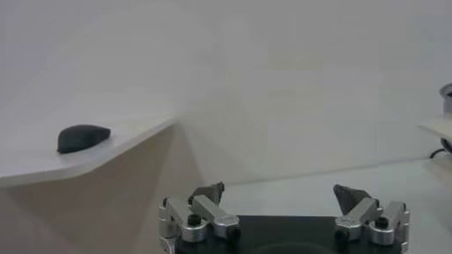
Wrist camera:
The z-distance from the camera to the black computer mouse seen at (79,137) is five hundred twenty-three millimetres.
